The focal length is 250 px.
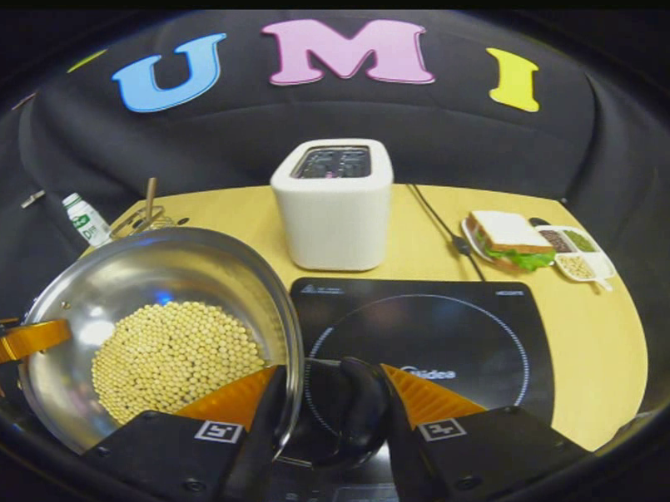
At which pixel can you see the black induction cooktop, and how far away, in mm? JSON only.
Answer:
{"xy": [450, 331], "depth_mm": 199}

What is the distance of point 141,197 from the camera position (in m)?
0.63

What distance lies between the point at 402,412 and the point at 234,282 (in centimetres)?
15.8

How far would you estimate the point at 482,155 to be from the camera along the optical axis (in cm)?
52.4

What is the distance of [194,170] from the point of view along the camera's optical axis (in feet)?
2.06

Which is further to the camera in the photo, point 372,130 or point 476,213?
point 372,130

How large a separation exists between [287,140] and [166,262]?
49.6cm

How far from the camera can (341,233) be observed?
0.26 metres

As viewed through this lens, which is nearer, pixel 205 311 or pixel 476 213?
pixel 205 311

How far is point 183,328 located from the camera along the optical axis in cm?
17.9

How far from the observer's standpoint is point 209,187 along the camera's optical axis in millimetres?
680

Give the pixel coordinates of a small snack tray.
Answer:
[579, 252]

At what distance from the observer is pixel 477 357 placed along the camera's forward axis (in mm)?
172

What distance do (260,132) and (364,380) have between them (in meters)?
0.64

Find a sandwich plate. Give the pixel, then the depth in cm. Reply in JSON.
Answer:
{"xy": [509, 235], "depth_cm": 29.4}

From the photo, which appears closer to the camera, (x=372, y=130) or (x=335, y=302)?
(x=335, y=302)

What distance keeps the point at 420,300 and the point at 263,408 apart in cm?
19.1

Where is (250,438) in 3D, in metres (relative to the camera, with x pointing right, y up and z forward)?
(-0.028, -0.069, 0.057)

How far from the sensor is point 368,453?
0.07 meters

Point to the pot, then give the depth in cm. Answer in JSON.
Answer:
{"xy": [151, 273], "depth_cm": 19.5}

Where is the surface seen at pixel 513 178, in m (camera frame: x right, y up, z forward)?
(0.520, 0.268, 0.549)

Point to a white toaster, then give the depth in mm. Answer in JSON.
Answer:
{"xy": [334, 205], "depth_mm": 236}
